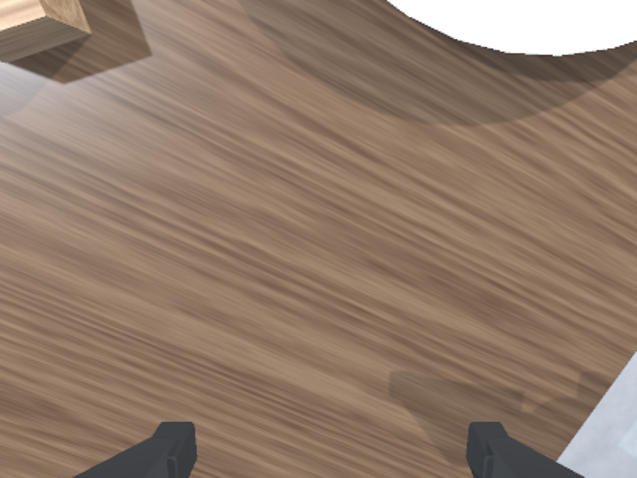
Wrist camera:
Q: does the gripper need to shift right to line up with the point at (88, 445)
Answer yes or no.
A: no
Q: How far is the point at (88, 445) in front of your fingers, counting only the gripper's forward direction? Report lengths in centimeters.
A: 8.1
